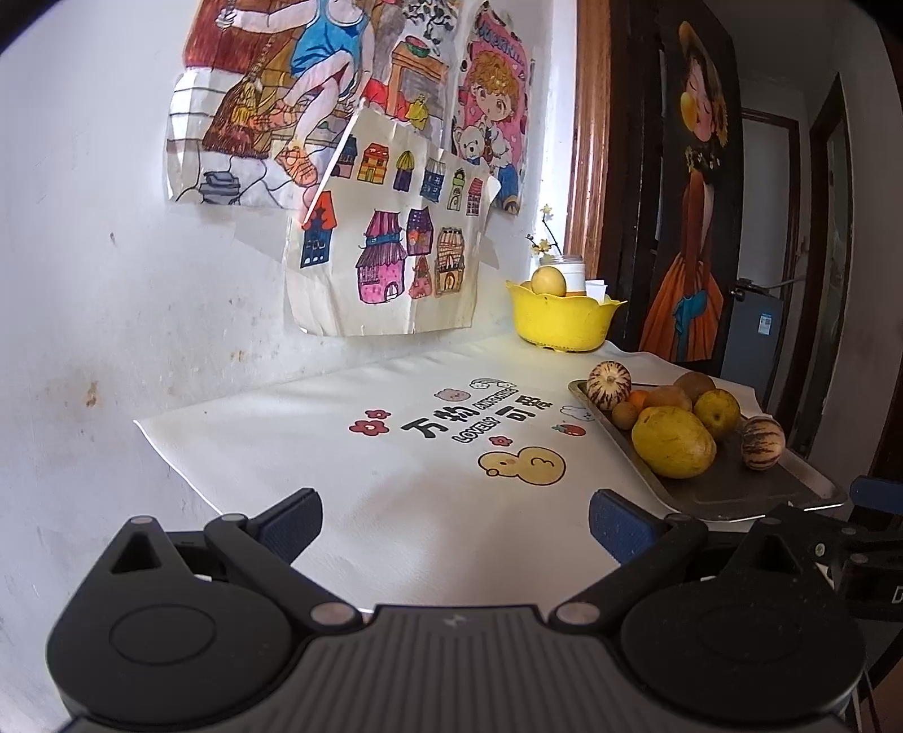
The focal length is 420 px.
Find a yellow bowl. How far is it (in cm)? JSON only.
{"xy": [550, 322], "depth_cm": 65.4}
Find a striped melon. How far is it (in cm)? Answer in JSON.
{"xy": [763, 441], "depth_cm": 28.2}
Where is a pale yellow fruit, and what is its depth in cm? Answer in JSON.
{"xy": [672, 441], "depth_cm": 26.6}
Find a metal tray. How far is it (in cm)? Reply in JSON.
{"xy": [732, 492], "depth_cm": 26.6}
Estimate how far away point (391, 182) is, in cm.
43.7
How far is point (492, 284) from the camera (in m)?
0.716
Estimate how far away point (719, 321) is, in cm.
133.1
